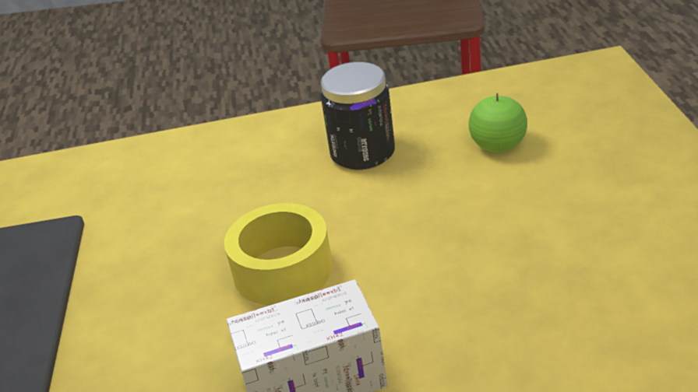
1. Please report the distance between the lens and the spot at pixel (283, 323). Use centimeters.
74.1
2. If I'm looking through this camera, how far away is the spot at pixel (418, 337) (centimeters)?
81.1
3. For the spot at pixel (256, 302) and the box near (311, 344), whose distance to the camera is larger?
spot at pixel (256, 302)
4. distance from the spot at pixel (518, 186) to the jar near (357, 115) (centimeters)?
19.7
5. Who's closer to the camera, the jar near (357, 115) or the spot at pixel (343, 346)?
spot at pixel (343, 346)
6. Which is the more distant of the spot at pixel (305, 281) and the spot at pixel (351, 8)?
spot at pixel (351, 8)
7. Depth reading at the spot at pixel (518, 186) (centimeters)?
97.6
